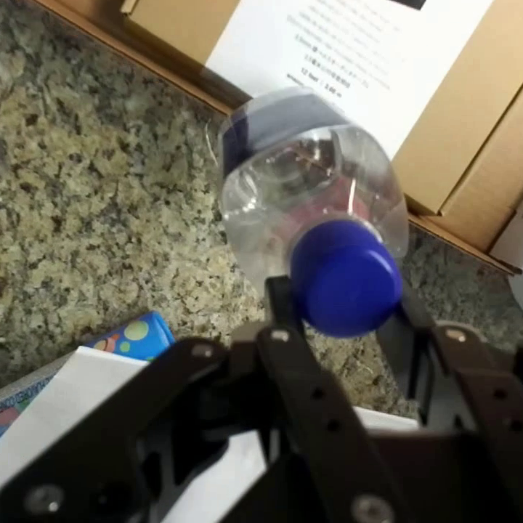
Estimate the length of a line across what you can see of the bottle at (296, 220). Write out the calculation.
Real size ≈ 6.5 cm
Opposite edges: (230, 245), (397, 183)
Apparent size = √((397 - 230)² + (245 - 183)²) = 178 px
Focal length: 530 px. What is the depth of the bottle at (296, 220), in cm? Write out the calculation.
Distance = focal length × real size / apparent size = 530 × 6.5 / 178 = 19.4 cm
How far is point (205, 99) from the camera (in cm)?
31.4
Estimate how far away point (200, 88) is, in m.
0.326
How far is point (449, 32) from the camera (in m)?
0.329
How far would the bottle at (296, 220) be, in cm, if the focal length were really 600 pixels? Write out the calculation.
Distance = focal length × real size / apparent size = 600 × 6.5 / 178 = 21.9 cm
